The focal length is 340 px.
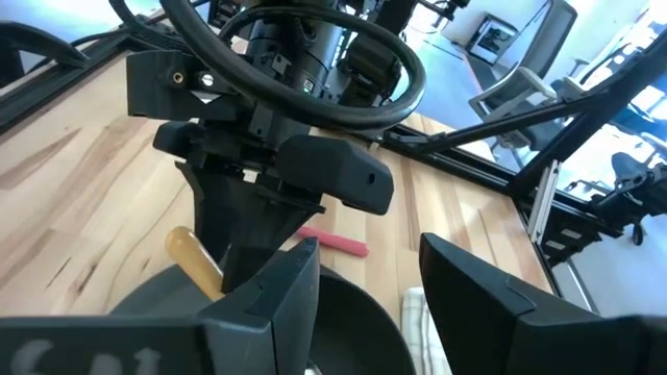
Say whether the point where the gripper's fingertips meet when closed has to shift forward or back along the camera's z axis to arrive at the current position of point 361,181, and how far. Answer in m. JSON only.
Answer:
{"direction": "forward", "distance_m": 0.048}

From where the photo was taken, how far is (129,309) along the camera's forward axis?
26.0 centimetres

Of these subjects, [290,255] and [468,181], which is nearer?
[290,255]

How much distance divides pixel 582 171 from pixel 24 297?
336.5 centimetres

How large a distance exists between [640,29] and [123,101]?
4.329 m

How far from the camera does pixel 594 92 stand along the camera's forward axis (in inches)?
20.37

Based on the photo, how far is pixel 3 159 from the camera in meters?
0.320

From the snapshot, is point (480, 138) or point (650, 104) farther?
point (650, 104)

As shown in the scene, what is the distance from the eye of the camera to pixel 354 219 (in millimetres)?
453

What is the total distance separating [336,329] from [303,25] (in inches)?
8.96

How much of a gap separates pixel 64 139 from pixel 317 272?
0.400 metres

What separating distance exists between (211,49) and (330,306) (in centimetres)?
22.2

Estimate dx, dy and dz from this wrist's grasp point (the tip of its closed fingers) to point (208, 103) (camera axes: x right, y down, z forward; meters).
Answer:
(-0.073, -0.062, 0.056)

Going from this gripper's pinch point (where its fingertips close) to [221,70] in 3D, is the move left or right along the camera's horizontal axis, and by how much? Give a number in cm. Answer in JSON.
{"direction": "left", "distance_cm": 4.7}

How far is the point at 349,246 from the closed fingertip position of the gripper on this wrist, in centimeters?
30.6

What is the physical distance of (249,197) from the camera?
0.186 metres

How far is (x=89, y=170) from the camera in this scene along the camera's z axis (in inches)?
13.69

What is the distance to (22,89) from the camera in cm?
36.8

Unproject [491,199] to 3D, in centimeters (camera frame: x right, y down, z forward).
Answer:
(29.1, 1.5, 63.3)

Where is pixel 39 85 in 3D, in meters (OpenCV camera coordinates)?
(-0.339, -0.120, 0.380)

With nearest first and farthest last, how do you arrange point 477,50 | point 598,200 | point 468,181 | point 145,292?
point 145,292 < point 468,181 < point 598,200 < point 477,50

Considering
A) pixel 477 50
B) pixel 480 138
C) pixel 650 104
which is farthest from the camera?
pixel 477 50

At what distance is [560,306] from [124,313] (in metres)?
0.293

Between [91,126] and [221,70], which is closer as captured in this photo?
[221,70]

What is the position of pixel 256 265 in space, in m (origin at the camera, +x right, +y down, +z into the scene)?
(-0.048, 0.044, 0.203)

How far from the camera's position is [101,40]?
0.469 m

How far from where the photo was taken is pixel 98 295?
274mm
